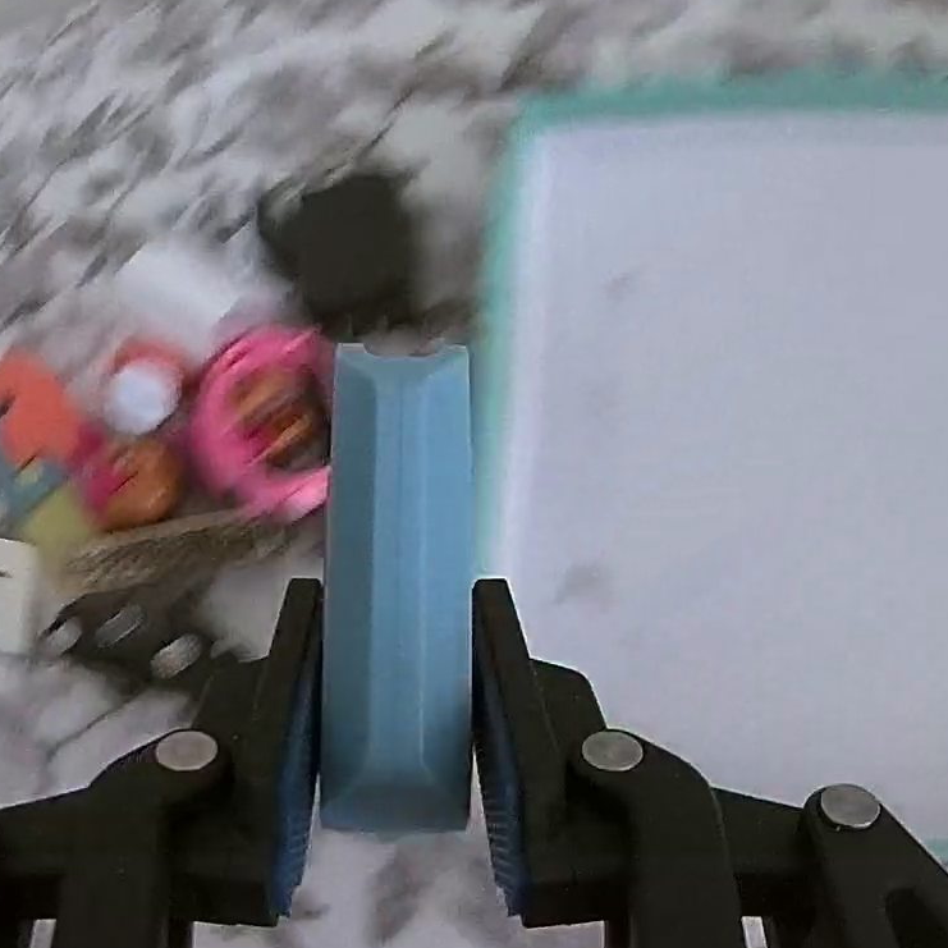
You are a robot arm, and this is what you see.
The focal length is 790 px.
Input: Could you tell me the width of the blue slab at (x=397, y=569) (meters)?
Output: Approximately 0.018 meters.
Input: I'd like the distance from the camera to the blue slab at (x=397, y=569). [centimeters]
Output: Maybe 9.5 centimeters.
